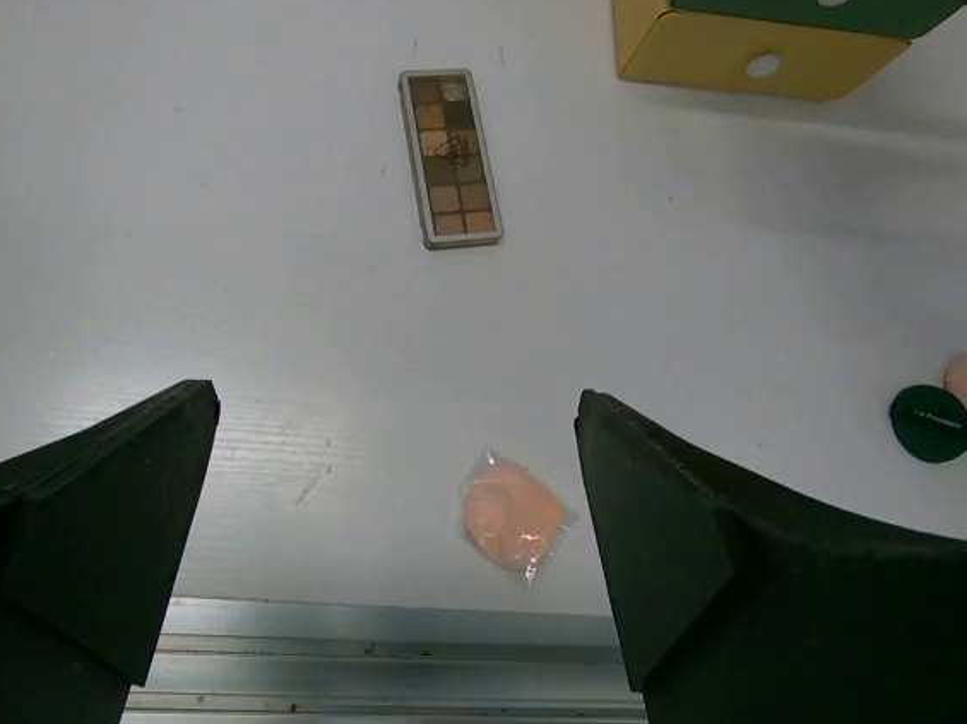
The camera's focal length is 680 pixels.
> Which is in closer range of the fingertips, the brown palette or the peach puff? Answer in a sentence.
Of the two candidates, the brown palette and the peach puff, the one nearest the TCP is the peach puff.
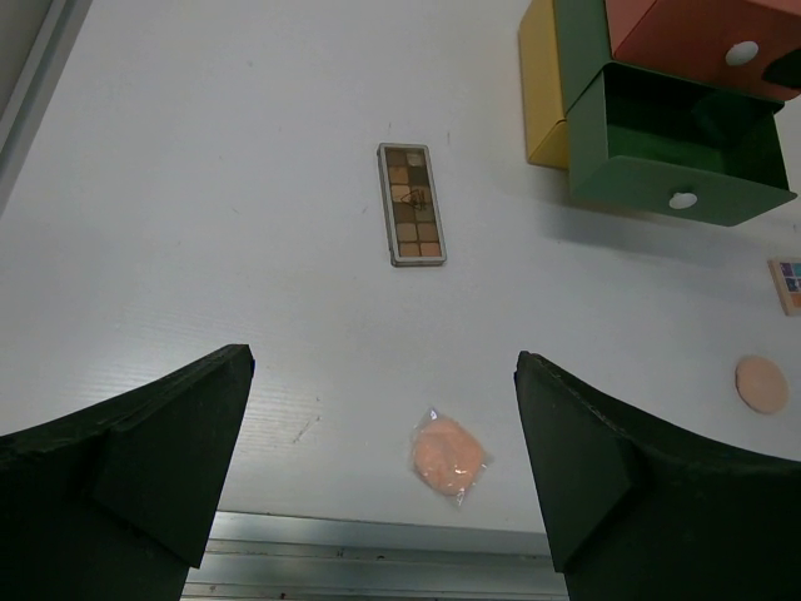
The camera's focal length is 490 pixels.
> Which is in closer range of the fingertips, the brown palette or the wrapped puff? Answer in a sentence.
Of the two candidates, the brown palette and the wrapped puff, the one nearest the TCP is the wrapped puff.
